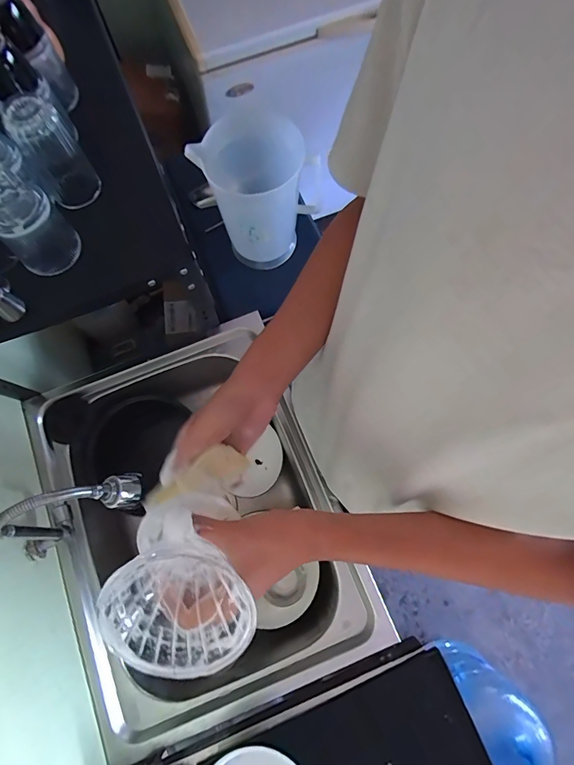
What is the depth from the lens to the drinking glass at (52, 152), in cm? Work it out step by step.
Edges: (17, 97), (94, 202)
Physical size across the view ≈ 17.7 cm
Apparent size = sqrt((94 - 17)^2 + (202 - 97)^2) = 130 px
Focal length ≈ 410 px
Distance from the camera = focal length * physical size / apparent size = 410 * 17.7 / 130 = 55.8 cm
